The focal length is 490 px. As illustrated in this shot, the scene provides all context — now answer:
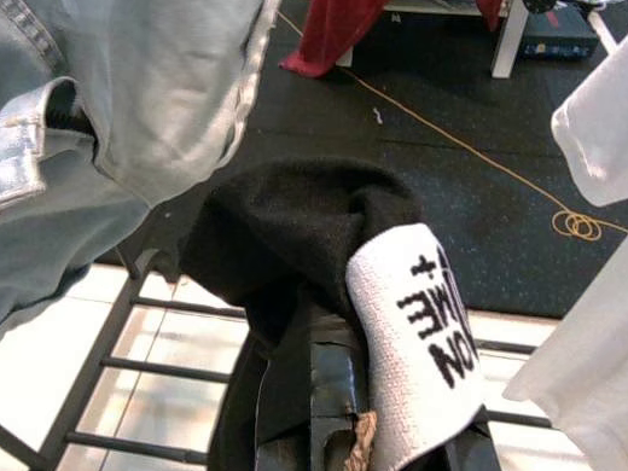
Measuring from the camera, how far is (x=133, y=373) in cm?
83.9

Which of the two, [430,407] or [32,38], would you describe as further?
[32,38]

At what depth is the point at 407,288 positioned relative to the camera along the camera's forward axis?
0.073 metres

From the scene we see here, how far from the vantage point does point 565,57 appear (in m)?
1.377

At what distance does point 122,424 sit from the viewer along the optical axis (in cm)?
78.3

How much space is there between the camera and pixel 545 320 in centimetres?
90.2

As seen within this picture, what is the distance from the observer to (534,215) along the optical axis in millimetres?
1052

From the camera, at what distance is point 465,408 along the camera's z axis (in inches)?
2.54

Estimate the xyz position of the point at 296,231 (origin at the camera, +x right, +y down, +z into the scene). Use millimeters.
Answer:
(-3, -1, 84)

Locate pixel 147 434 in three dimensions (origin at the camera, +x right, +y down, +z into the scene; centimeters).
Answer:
(-26.1, 31.2, 77.5)

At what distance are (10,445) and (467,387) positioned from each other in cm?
66.4

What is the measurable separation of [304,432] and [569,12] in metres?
1.674

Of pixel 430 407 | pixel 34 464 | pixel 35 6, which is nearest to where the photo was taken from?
pixel 430 407

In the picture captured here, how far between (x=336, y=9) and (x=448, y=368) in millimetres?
1186

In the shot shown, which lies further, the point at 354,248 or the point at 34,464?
the point at 34,464

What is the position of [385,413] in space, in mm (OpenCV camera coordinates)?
(9, 23, 64)

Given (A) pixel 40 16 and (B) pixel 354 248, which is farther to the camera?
(A) pixel 40 16

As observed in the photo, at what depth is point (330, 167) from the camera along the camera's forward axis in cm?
9.9

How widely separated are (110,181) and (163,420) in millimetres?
660

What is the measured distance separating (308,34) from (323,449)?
1324 mm

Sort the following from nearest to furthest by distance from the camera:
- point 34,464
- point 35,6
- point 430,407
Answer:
point 430,407 < point 35,6 < point 34,464

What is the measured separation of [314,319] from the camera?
0.245ft
